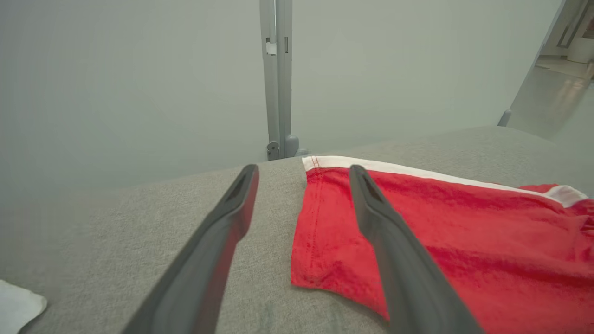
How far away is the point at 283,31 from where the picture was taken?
512 millimetres

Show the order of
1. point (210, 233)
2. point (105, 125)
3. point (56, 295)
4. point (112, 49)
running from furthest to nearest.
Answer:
1. point (105, 125)
2. point (112, 49)
3. point (56, 295)
4. point (210, 233)

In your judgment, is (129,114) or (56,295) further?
(129,114)

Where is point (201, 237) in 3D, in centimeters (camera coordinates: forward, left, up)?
(6.7, 2.8, -2.3)

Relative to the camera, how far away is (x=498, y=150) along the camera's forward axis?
38.0 cm

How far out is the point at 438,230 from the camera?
0.208m

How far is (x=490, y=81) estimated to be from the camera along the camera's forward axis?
797 millimetres

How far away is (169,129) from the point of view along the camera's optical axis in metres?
0.535

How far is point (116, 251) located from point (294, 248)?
0.541 feet

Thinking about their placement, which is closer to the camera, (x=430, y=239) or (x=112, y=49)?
(x=430, y=239)

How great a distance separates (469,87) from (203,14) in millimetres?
861

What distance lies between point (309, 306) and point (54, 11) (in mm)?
601

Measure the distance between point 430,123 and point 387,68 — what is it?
31.6 cm

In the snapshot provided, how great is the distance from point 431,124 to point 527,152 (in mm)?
465

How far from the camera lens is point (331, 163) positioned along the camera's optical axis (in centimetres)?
26.2

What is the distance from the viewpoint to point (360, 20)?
55.1 centimetres

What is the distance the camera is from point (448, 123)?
849mm

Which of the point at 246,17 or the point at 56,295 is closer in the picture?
the point at 56,295

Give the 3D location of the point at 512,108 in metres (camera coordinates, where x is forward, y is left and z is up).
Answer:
(0.905, -0.891, 0.211)

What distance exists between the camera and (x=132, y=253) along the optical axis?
200 mm

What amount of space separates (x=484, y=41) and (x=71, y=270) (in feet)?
3.454

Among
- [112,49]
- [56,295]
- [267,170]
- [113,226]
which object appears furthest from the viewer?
[112,49]

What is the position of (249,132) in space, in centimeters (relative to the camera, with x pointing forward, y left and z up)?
(60.8, 12.6, 7.2)
